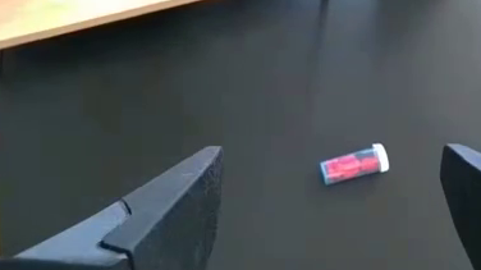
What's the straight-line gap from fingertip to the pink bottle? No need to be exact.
about 29 cm
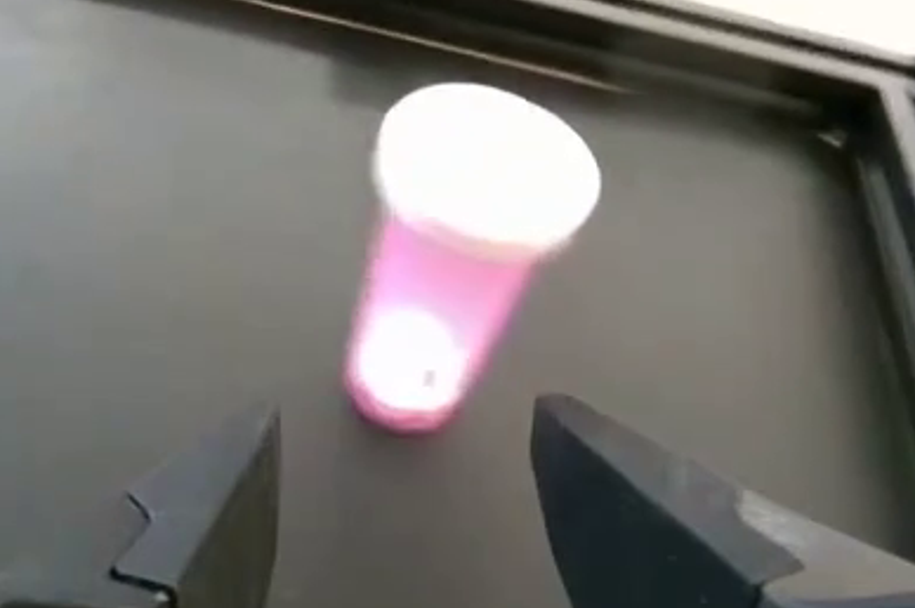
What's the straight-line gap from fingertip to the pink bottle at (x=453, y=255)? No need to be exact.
about 3 cm
